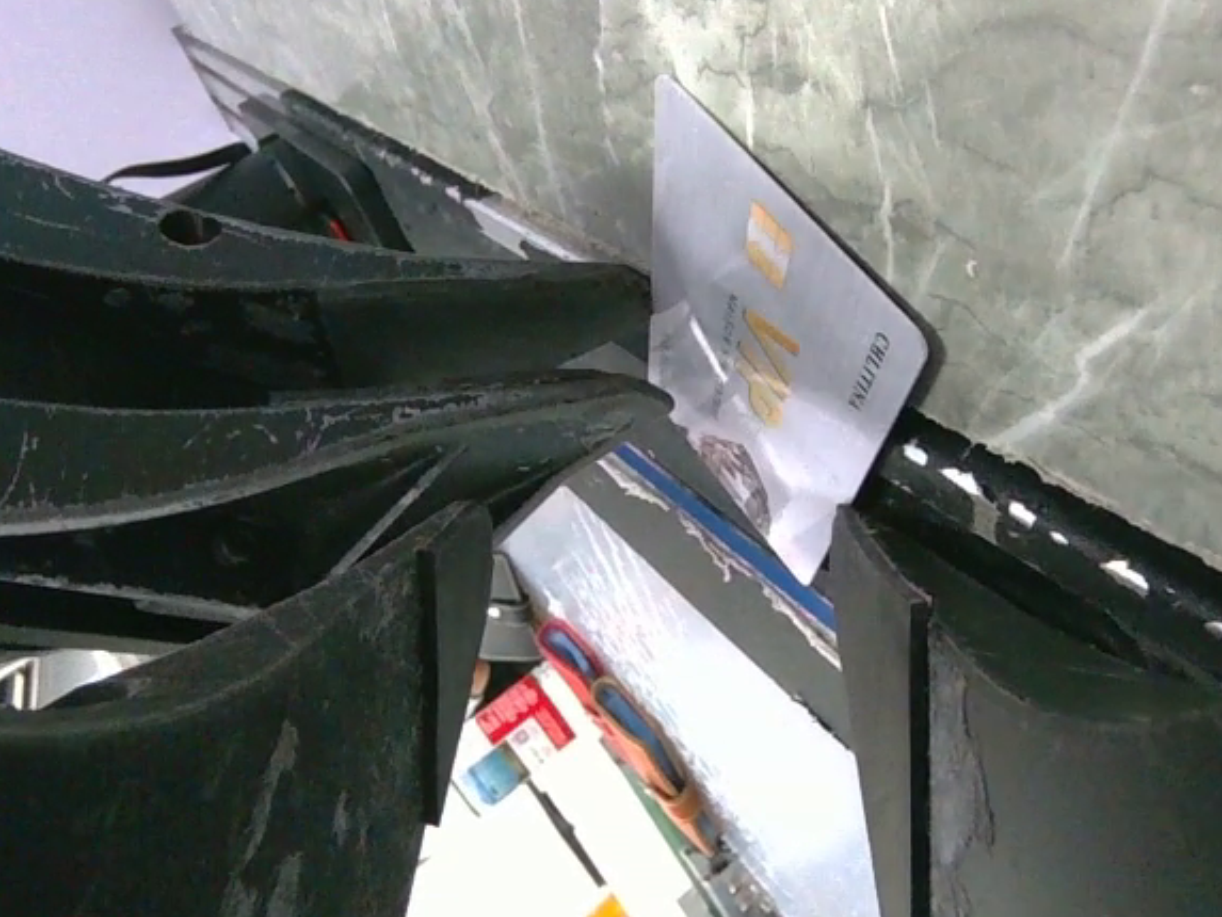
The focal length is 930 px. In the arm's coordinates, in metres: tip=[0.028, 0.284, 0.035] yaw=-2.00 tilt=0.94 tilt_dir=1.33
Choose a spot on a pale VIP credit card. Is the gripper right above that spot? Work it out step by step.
Pale VIP credit card: pixel (790, 350)
Spot straight below the gripper: (779, 452)
Error right in the image ≈ -0.003 m
Error up in the image ≈ 0.026 m
Image right, in the arm's axes = (cos(yaw), sin(yaw)) = (cos(-2.00), sin(-2.00)) = (-0.416, -0.909)
Image up, in the arm's axes = (-sin(yaw), cos(yaw)) = (0.909, -0.416)
Move = error right · image right + error up · image up = -0.003 · (-0.416, -0.909) + 0.026 · (0.909, -0.416) = (0.025, -0.008) m
New position = tip + move = (0.028, 0.284) + (0.025, -0.008) = (0.053, 0.276) m
Distance to move = √(0.025² + (-0.008)²) = 0.026 m
Lined up (within 0.02 m)? 0.026 ≥ 0.02, so no
